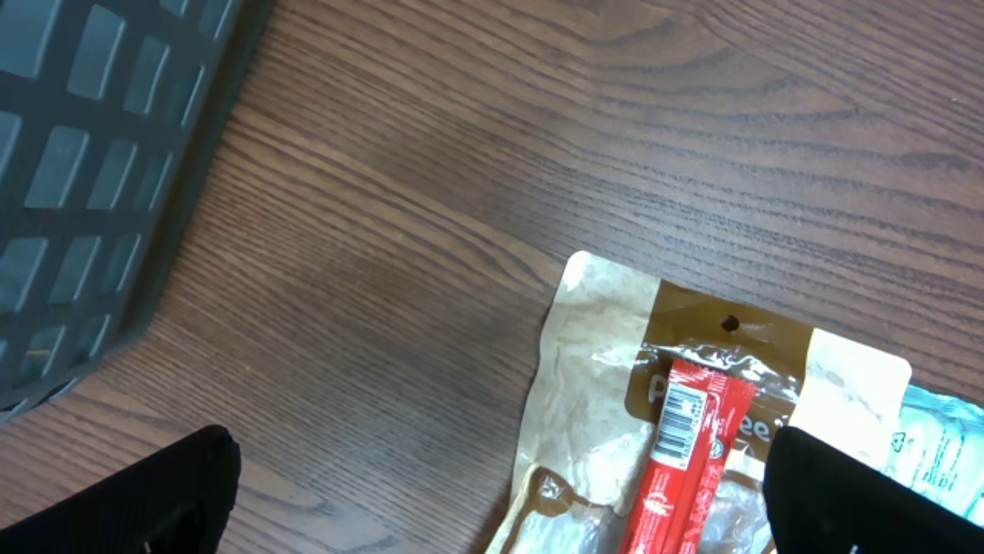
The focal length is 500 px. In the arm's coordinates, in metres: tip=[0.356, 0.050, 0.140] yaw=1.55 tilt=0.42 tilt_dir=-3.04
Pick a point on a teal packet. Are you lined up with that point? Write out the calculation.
Teal packet: at (938, 439)
Where the gripper would land: (507, 336)
Gap right in the image ≈ 0.189 m
Gap up in the image ≈ -0.039 m
Image right, in the arm's axes = (cos(yaw), sin(yaw)) = (cos(1.55), sin(1.55)) = (0.021, 1.000)
Image up, in the arm's axes = (-sin(yaw), cos(yaw)) = (-1.000, 0.021)
Move = gap right · image right + gap up · image up = 0.189 · (0.021, 1.000) + (-0.039) · (-1.000, 0.021) = (0.043, 0.188) m
Goal = tip + move = (0.356, 0.050) + (0.043, 0.188) = (0.399, 0.238) m
Distance to move = √(0.043² + 0.188²) = 0.193 m
Lined up (within 0.02 m)? 0.193 ≥ 0.02, so no
